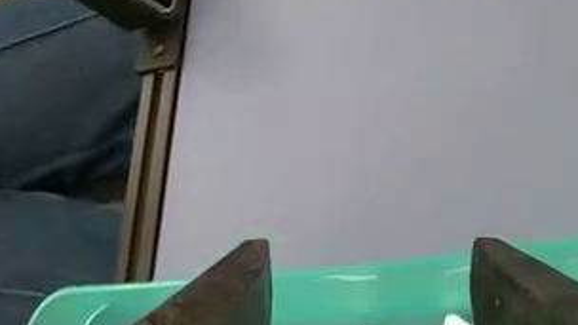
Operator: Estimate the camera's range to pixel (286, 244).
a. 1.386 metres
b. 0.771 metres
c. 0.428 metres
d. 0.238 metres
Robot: d. 0.238 metres
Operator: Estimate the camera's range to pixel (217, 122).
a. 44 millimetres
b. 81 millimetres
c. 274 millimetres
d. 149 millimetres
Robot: c. 274 millimetres
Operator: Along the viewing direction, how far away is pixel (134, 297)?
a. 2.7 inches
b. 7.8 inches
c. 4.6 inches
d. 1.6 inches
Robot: b. 7.8 inches
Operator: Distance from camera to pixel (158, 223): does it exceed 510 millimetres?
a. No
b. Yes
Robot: a. No
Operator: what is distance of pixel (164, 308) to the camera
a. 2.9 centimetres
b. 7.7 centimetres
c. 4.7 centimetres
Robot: b. 7.7 centimetres
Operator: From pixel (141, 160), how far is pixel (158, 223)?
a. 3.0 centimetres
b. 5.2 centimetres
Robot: a. 3.0 centimetres
